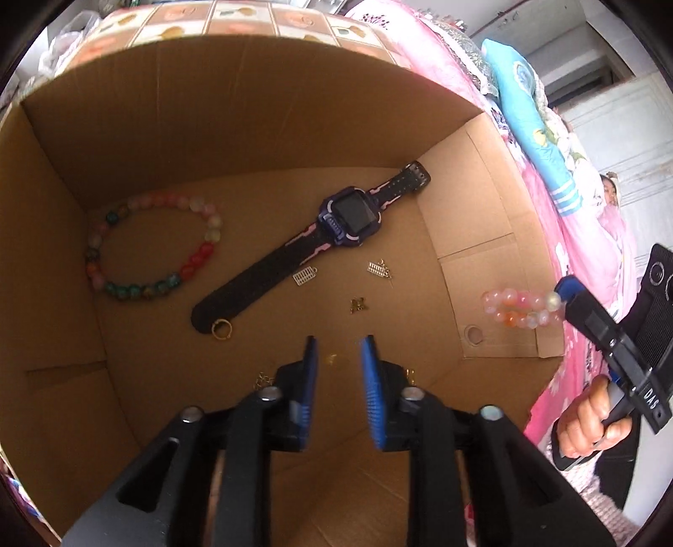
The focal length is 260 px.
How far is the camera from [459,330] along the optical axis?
0.24m

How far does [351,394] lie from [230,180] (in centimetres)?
18.2

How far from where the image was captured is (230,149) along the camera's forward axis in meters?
0.14

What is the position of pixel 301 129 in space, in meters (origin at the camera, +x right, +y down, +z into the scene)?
(-0.023, -0.099, 0.145)

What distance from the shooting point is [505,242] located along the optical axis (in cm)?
18.1

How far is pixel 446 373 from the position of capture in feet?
0.75

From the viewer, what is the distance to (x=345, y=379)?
18.1cm

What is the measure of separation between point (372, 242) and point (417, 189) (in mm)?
75

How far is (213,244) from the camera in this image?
0.15 meters

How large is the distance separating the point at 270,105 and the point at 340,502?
21.9 cm

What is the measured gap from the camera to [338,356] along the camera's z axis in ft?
0.60

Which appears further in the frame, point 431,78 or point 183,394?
point 431,78

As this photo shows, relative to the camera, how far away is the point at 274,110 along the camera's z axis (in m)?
0.12

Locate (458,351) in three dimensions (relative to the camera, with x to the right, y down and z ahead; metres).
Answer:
(0.128, 0.071, 0.243)

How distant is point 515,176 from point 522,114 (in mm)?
569

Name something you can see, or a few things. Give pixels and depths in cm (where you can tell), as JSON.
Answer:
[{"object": "dark purple-and-pink smartwatch", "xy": [349, 215], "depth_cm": 19.2}, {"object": "pink bead bracelet", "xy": [517, 309]}, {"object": "open cardboard box", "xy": [252, 105], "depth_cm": 10.8}, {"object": "multicoloured bead bracelet", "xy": [147, 248]}, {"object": "gold ring", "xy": [220, 328]}]

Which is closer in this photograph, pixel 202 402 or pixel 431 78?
pixel 202 402

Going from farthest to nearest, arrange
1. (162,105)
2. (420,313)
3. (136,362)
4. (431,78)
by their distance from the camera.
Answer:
1. (431,78)
2. (420,313)
3. (136,362)
4. (162,105)
